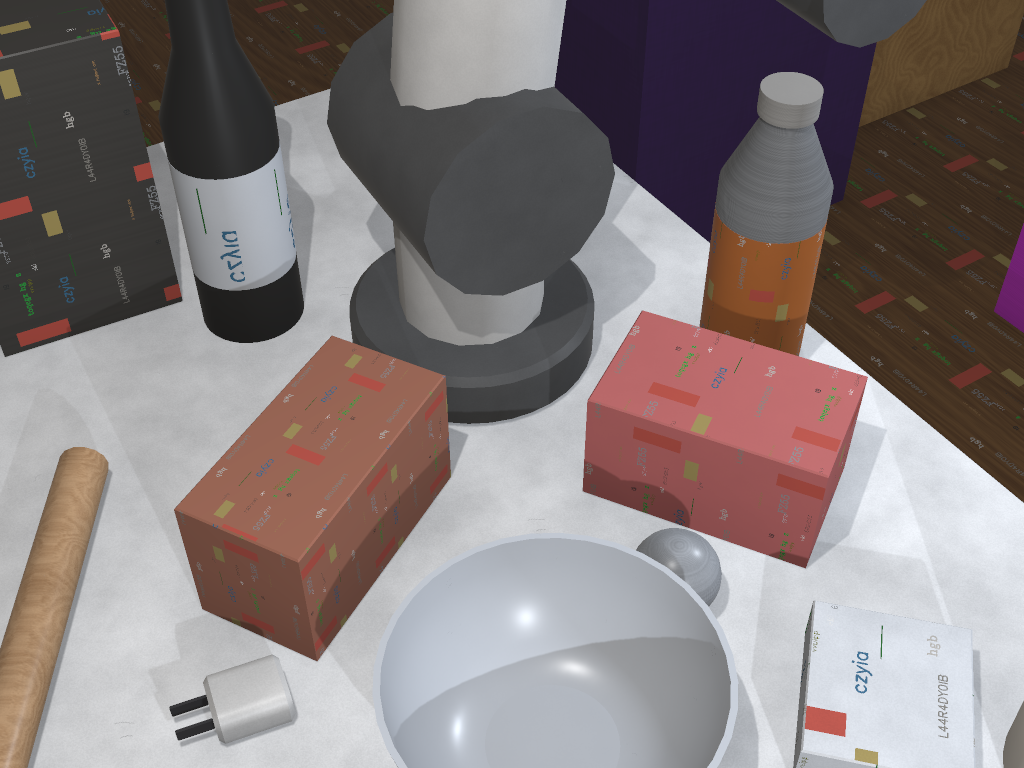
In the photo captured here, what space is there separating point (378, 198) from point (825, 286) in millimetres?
1440

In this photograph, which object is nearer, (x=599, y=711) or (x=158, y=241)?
(x=599, y=711)

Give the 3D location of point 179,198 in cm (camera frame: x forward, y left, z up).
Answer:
(69.6, 17.9, 10.0)

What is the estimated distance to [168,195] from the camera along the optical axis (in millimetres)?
858

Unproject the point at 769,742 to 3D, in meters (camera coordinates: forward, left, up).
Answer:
(0.565, -0.113, -0.157)

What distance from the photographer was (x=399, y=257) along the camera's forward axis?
2.267 ft

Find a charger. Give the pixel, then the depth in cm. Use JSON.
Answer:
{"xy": [241, 701], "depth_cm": 55.7}

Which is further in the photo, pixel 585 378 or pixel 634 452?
pixel 585 378

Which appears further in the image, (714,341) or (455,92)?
(714,341)

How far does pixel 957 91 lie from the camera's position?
238.8 cm

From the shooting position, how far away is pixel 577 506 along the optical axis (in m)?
0.662

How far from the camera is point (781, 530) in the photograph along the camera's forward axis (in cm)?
62.2

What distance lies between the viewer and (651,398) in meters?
0.622

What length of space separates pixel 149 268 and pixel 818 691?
1.457ft

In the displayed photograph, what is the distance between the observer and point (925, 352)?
187.7 centimetres

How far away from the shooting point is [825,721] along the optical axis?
54.2cm

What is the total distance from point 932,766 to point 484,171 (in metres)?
0.322

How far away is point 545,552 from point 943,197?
1765 mm
